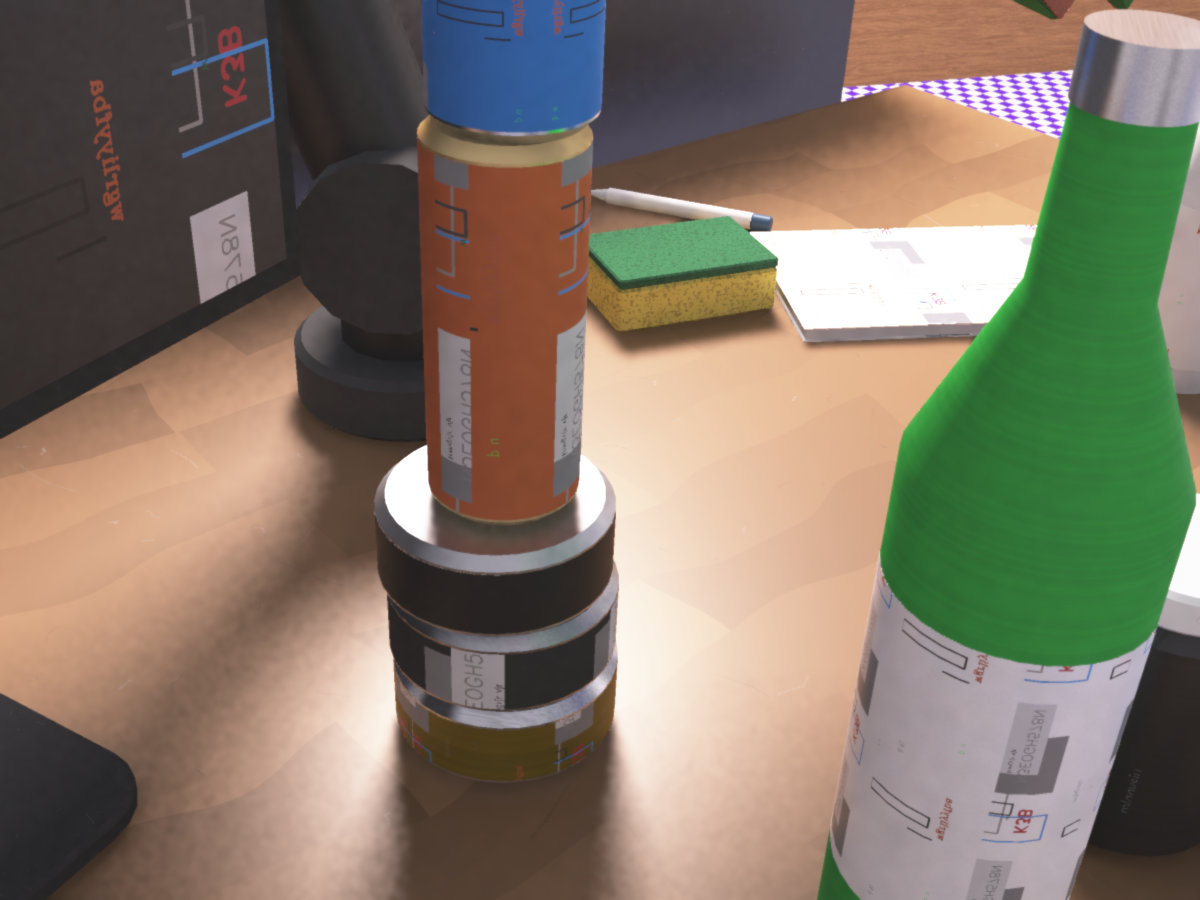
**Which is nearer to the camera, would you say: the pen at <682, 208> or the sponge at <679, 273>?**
sponge

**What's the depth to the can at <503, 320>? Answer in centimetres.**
43.3

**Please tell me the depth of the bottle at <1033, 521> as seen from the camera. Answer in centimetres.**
34.2

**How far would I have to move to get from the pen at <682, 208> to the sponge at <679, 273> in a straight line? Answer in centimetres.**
15.9

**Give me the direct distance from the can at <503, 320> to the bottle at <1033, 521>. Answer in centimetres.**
17.2

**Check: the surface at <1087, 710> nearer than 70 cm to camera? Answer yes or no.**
yes

